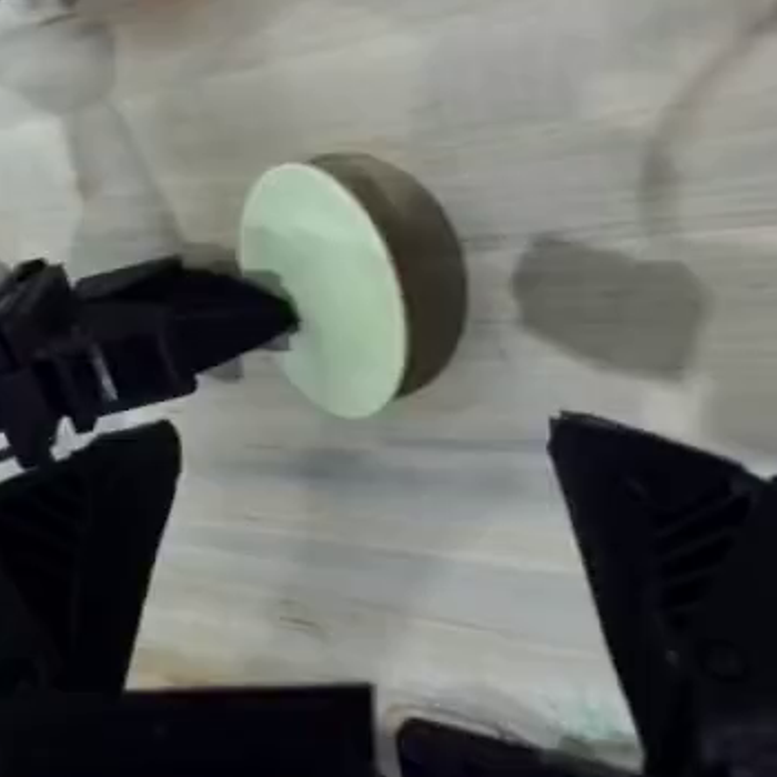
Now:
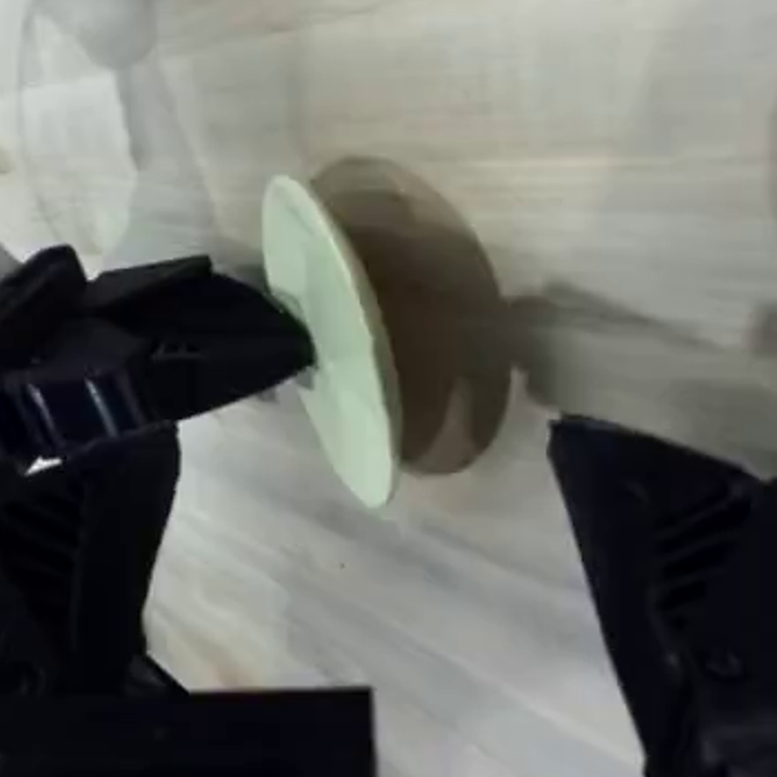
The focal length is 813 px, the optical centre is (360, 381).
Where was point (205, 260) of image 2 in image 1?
[174, 260]
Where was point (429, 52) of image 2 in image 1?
[391, 69]
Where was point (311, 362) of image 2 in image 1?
[296, 322]
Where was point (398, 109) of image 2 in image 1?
[365, 113]
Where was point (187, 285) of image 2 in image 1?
[169, 276]
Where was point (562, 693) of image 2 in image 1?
[529, 539]
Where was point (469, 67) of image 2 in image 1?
[425, 76]
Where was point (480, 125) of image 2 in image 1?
[436, 115]
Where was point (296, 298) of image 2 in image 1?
[276, 273]
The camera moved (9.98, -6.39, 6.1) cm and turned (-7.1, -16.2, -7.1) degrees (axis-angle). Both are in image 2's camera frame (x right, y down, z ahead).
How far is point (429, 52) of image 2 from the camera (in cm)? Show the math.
In image 1: (391, 69)
Lens distortion: small
Without the rotation = (391, 69) rotated by (7.1, 16.2, 7.1) degrees = (691, -55)
Shift in x = 691 - 429 = 262 px
Pixels from centre = 691 - 360 = 331 px
Depth = (focal length × move right - pixels from centre × move ahead) / shift = (813 × 9.98 - 331 × 6.1) / 262 = (8113.74 - 2019.1) / 262 = 6094.64 / 262 = 23.3 cm
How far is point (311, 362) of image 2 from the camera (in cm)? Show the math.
In image 1: (296, 322)
Lens distortion: small
Without the rotation = (296, 322) rotated by (7.1, 16.2, 7.1) degrees = (544, 224)
Shift in x = 544 - 311 = 233 px
Pixels from centre = 544 - 360 = 184 px
Depth = (focal length × move right - pixels from centre × move ahead) / shift = (813 × 9.98 - 184 × 6.1) / 233 = (8113.74 - 1122.4) / 233 = 6991.34 / 233 = 30.0 cm
